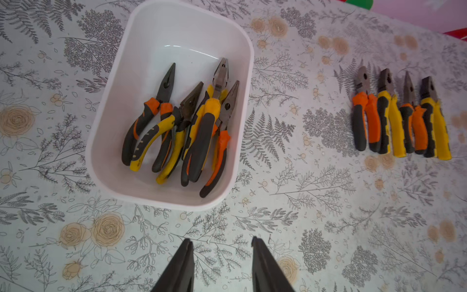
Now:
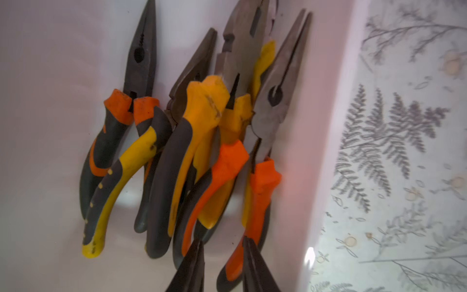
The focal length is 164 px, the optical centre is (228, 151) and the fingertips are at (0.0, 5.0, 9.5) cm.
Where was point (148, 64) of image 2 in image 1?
[170, 89]
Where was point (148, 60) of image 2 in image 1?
[170, 88]
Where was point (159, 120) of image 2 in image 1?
[177, 112]
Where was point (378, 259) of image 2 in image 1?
[277, 193]
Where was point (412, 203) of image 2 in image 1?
[288, 164]
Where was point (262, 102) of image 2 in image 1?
[223, 108]
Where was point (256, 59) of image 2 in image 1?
[220, 95]
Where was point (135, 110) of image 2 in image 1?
[161, 108]
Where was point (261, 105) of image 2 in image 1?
[222, 109]
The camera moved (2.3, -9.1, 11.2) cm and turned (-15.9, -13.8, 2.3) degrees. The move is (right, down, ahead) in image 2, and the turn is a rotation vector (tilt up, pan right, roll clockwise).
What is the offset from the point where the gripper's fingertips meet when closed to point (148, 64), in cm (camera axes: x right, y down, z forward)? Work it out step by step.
Match in image 1: (170, 89)
Lens distortion: small
With the camera's turn undone = (170, 89) rotated by (15.9, 13.8, -2.3) degrees = (203, 37)
Shift in x = 203 - 148 = 55 px
Pixels from centre = 203 - 228 = -25 px
Depth = (focal length * move right - pixels from centre * move ahead) / shift = (164 * 2.3 - (-25) * 11.2) / 55 = (377.2 - (-280)) / 55 = 657.2 / 55 = 11.9 cm
Right of the camera: about -5.8 cm
Down from the camera: about -6.0 cm
Offset = (right, down, depth) - fingertips = (-5.8, -6.0, 11.9) - (0.0, 5.0, 9.5) = (-5.8, -11.0, 2.4) cm
Between the fingers? no
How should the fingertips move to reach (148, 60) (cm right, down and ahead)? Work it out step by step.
Match in image 1: (170, 88)
Lens distortion: small
With the camera's turn undone = (170, 88) rotated by (15.9, 13.8, -2.3) degrees = (203, 36)
Shift in x = 203 - 148 = 55 px
Pixels from centre = 203 - 228 = -25 px
Depth = (focal length * move right - pixels from centre * move ahead) / shift = (164 * 2.3 - (-25) * 11.2) / 55 = (377.2 - (-280)) / 55 = 657.2 / 55 = 11.9 cm
Right of the camera: about -5.8 cm
Down from the camera: about -6.2 cm
Offset = (right, down, depth) - fingertips = (-5.8, -6.2, 11.9) - (0.0, 5.0, 9.5) = (-5.8, -11.2, 2.4) cm
Between the fingers? no
